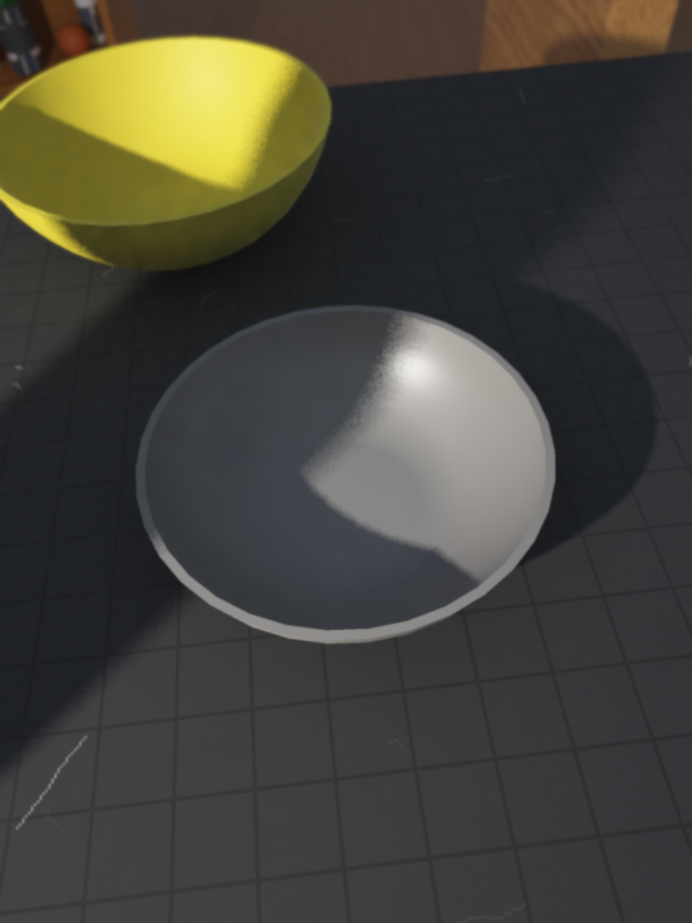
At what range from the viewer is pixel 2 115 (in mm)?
369

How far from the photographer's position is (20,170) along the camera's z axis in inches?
14.68

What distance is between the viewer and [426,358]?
0.977 feet

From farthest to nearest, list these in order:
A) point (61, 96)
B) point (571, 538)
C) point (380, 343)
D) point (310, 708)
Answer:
point (61, 96)
point (380, 343)
point (571, 538)
point (310, 708)

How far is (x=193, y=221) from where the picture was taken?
31.2 cm

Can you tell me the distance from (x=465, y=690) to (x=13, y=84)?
5.775ft

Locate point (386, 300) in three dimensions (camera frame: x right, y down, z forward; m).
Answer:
(0.019, -0.076, 0.357)

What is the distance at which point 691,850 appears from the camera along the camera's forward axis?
21.3cm

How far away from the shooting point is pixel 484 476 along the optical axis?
0.913 feet

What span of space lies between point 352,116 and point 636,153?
6.52 inches

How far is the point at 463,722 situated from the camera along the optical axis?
0.780ft

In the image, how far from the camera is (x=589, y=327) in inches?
13.40

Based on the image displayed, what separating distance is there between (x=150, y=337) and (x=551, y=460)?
0.639ft

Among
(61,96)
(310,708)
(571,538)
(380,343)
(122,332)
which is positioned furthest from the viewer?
(61,96)

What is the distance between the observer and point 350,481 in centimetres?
29.0

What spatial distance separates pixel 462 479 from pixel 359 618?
0.071 meters

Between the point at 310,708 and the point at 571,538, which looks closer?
the point at 310,708

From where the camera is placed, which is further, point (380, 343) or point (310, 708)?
point (380, 343)

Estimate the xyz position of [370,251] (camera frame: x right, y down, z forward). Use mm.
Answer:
(12, -105, 380)

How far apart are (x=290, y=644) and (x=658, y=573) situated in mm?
130

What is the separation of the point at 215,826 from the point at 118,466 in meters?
0.143

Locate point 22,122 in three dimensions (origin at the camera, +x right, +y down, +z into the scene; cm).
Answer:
(-16.2, -17.0, 38.1)

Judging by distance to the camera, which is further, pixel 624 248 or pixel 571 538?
pixel 624 248
